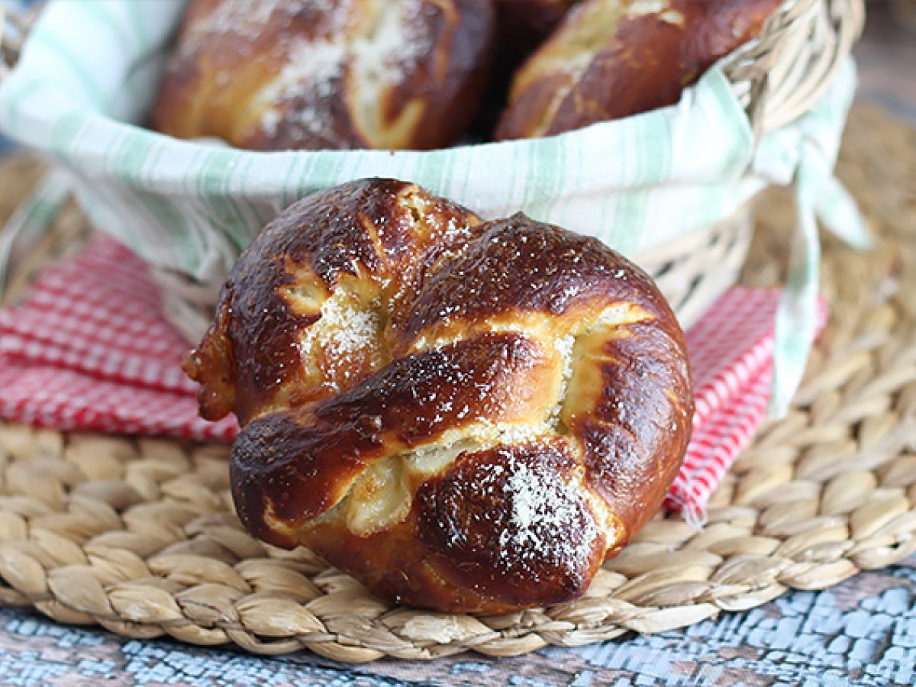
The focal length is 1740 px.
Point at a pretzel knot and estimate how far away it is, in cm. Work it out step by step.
Location: (445, 395)
Opposite edges: (214, 322), (676, 469)
Size in pixels = sqrt((676 - 214)^2 + (469 - 322)^2) = 485 px
True size: about 11.0 cm
Depth = focal length * true size / size in pixels = 1740 * 11.0 / 485 = 39.5 cm
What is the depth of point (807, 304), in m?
0.48
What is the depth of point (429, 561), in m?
0.39
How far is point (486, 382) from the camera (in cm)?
38.3
